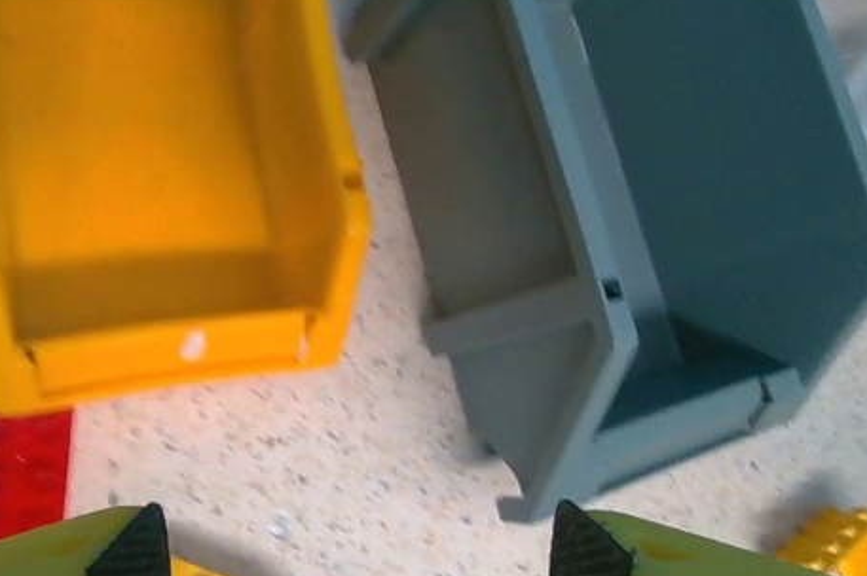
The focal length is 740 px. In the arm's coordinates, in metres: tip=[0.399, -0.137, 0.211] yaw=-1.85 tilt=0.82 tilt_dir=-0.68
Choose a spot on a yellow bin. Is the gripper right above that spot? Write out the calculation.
Yellow bin: pixel (133, 107)
Going straight down, the gripper lands at: (151, 500)
Gap right in the image ≈ -0.020 m
Gap up in the image ≈ 0.152 m
Image right, in the arm's axes = (cos(yaw), sin(yaw)) = (cos(-1.85), sin(-1.85)) = (-0.276, -0.961)
Image up, in the arm's axes = (-sin(yaw), cos(yaw)) = (0.961, -0.276)
Move = gap right × image right + gap up × image up = -0.020 × (-0.276, -0.961) + 0.152 × (0.961, -0.276) = (0.152, -0.023) m
Target = tip + move = (0.399, -0.137) + (0.152, -0.023) = (0.551, -0.160) m
Length of the move = √(0.152² + (-0.023)²) = 0.154 m
Lined up (within 0.02 m)? 0.154 ≥ 0.02, so no
